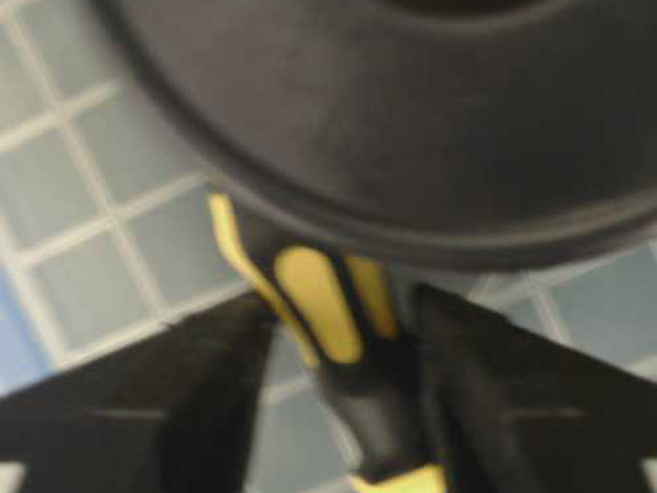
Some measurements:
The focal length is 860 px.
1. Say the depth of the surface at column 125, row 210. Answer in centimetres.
18.5 centimetres.
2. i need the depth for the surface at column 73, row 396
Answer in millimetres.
95 millimetres.
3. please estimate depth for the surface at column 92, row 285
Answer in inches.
7.5 inches.
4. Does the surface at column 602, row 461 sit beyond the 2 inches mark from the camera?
Yes.
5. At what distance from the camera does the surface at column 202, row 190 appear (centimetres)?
18.2 centimetres.
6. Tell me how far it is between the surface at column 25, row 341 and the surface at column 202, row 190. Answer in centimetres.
5.6 centimetres.
